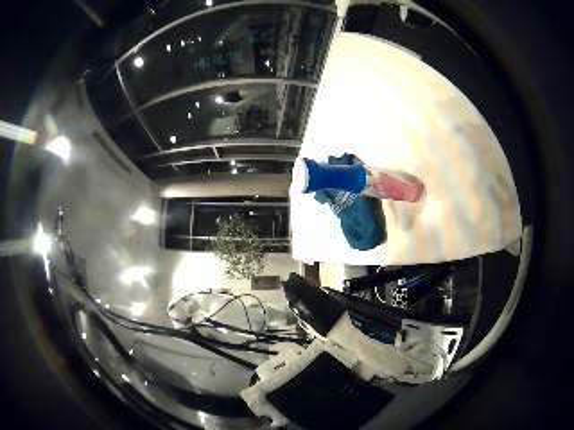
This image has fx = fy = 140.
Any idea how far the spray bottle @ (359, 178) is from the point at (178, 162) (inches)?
145.5

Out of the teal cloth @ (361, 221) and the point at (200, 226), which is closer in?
teal cloth @ (361, 221)

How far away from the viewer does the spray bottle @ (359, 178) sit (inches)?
7.6

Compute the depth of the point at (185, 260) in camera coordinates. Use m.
2.442

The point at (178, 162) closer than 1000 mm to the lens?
no

